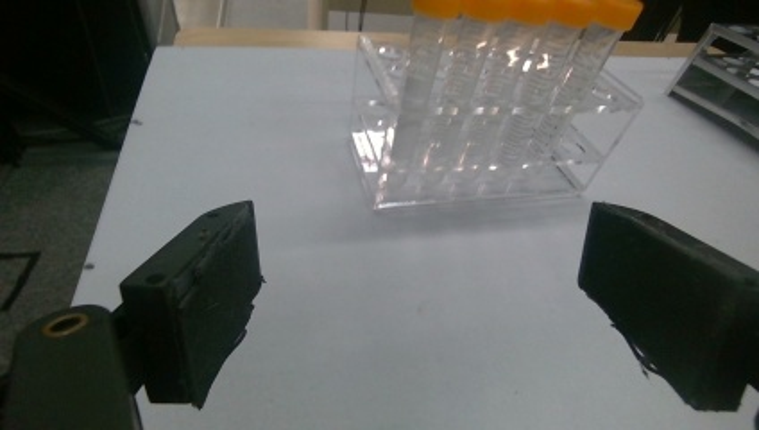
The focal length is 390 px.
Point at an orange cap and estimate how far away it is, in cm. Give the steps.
Pixel: (618, 18)
Opposite edges: (596, 16), (638, 16)
Size in the image = 638 - 596 = 42 px
True size ≈ 1.9 cm
Depth = focal length · true size / size in the image = 390 · 1.9 / 42 = 17.6 cm
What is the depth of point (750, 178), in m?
0.320
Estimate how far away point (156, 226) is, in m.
0.206
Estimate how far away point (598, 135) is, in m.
0.337
